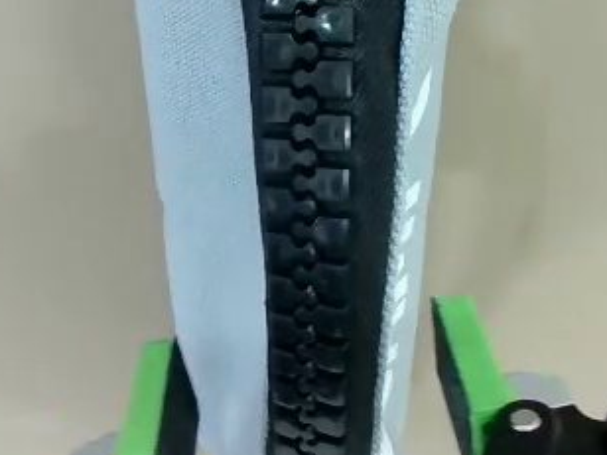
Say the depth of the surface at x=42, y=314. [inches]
7.8 inches.
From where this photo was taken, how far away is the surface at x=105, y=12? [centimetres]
15.5 centimetres.
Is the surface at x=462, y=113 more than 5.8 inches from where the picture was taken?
Yes.
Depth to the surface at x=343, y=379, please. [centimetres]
12.5 centimetres.
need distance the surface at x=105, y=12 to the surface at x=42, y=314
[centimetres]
9.1 centimetres.
